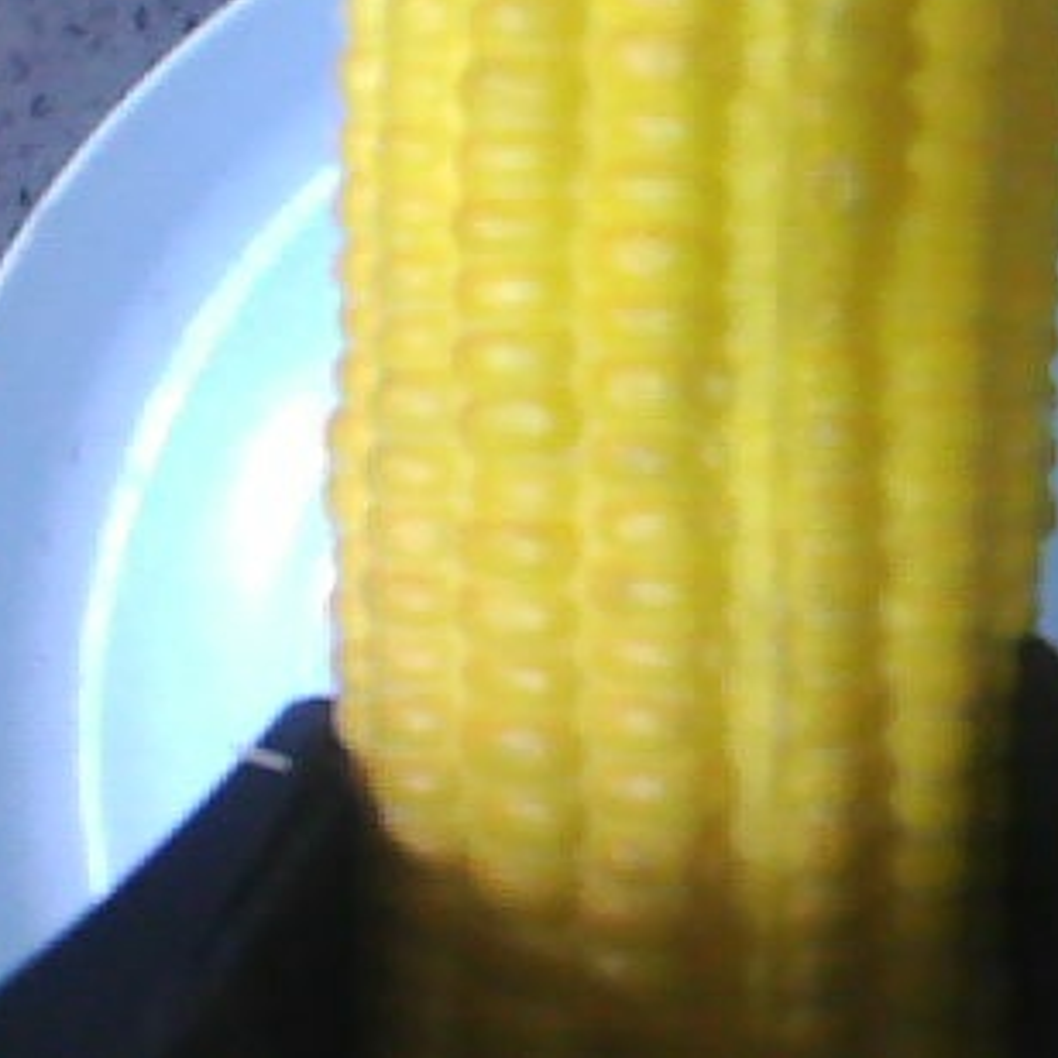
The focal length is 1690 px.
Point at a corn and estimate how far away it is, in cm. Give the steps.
Position in the image: (709, 63)
Opposite edges: (333, 422), (1047, 445)
Span in the image = √((1047 − 333)² + (445 − 422)²) = 714 px
Physical span ≈ 4.1 cm
Distance = focal length × physical span ÷ span in the image = 1690 × 4.1 ÷ 714 = 9.7 cm
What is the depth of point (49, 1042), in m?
0.068
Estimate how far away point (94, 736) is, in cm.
19.3
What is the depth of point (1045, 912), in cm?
8.3
